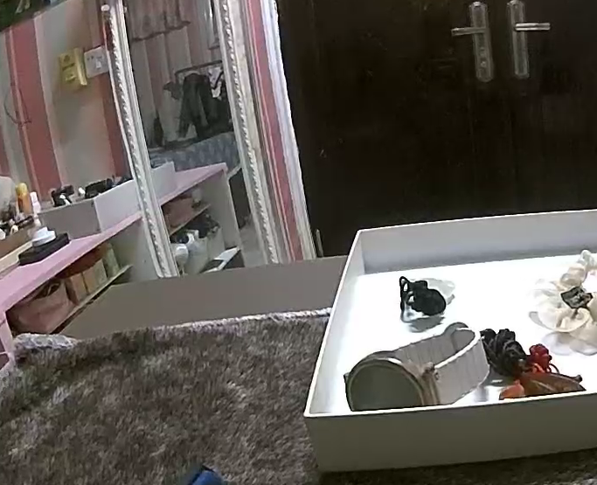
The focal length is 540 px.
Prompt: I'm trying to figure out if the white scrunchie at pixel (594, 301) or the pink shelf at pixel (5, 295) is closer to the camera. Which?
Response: the white scrunchie

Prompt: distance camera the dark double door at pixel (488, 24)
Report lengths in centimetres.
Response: roughly 159 cm

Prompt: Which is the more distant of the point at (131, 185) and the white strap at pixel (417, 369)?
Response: the point at (131, 185)

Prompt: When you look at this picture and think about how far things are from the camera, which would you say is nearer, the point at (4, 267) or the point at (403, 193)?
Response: the point at (4, 267)

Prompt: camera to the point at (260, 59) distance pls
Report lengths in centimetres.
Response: roughly 162 cm

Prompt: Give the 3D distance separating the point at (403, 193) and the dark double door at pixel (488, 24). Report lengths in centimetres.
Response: roughly 65 cm

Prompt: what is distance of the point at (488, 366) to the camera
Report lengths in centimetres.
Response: roughly 25 cm

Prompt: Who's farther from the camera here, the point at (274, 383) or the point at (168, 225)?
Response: the point at (168, 225)

